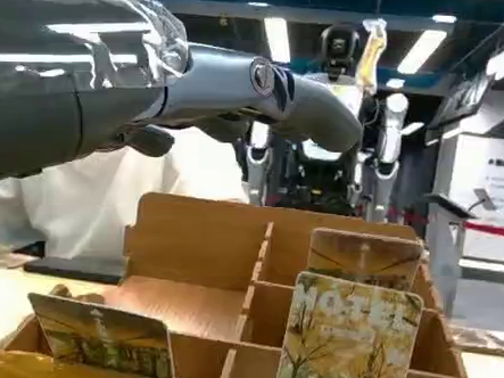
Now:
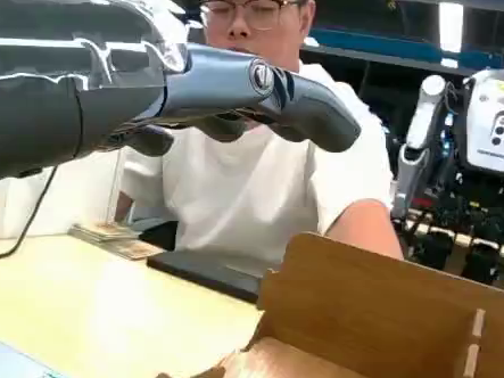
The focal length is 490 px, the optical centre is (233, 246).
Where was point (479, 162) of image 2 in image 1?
[314, 155]
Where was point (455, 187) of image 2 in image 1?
[299, 179]
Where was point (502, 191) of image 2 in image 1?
[337, 178]
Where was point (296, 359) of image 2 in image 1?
[156, 286]
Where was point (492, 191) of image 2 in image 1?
[328, 179]
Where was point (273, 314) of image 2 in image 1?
[136, 257]
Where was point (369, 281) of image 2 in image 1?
[198, 218]
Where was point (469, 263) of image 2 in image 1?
hidden
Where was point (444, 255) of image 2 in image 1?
hidden
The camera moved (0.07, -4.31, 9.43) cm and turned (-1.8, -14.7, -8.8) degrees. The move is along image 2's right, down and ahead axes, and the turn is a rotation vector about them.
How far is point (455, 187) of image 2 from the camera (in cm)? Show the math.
Match in image 1: (299, 179)
Lens distortion: small
Corrected for the turn = (299, 179) rotated by (1.8, 14.7, 8.8) degrees = (447, 180)
Parallax in x = 447 - 455 = -8 px, too small to triangulate
Depth ≈ 187.2 cm
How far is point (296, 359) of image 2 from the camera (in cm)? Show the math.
Match in image 1: (156, 286)
Lens distortion: small
Corrected for the turn = (156, 286) rotated by (1.8, 14.7, 8.8) degrees = (278, 268)
Parallax in y = 268 - 359 = -91 px
Pixels from centre = 268 - 246 = 22 px
Depth = (focal length * move down - pixels from centre * move ahead) / parallax = (490 * (-4.31) - 22 * 9.43) / (-91) = (-2111.9 - 207.46) / (-91) = -2319.36 / (-91) = 25.5 cm
